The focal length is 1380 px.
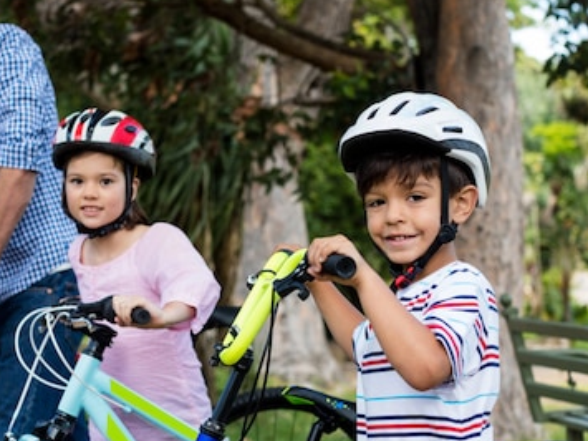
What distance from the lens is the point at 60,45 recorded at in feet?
30.2

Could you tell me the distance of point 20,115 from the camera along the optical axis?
14.1ft

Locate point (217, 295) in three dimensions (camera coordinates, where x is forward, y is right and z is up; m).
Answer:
(3.60, -0.20, -0.20)

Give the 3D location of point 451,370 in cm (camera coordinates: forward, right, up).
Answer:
(254, 29, -27)

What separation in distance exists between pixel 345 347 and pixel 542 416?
143 inches

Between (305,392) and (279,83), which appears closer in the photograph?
(305,392)

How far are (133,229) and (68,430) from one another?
2.48 ft

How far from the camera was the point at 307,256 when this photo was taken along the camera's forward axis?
2540mm

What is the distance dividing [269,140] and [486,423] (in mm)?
6263

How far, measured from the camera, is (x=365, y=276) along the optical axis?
246cm

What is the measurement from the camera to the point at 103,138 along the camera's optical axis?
12.3 feet

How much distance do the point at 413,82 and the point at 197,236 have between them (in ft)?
5.81

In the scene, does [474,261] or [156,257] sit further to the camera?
[474,261]

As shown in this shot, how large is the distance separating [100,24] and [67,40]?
361mm

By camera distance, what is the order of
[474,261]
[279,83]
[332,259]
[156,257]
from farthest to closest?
[279,83] > [474,261] > [156,257] > [332,259]

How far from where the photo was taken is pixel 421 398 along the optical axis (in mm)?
2636

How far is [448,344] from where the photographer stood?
2.53 m

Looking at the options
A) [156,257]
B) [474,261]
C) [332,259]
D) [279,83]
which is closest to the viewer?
[332,259]

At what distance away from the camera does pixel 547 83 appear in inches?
324

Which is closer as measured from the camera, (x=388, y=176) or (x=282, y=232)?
(x=388, y=176)

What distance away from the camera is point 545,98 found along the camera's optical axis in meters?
40.0

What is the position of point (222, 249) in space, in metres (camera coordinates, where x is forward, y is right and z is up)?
(9.46, -0.49, -0.20)

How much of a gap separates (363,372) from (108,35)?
6.71m
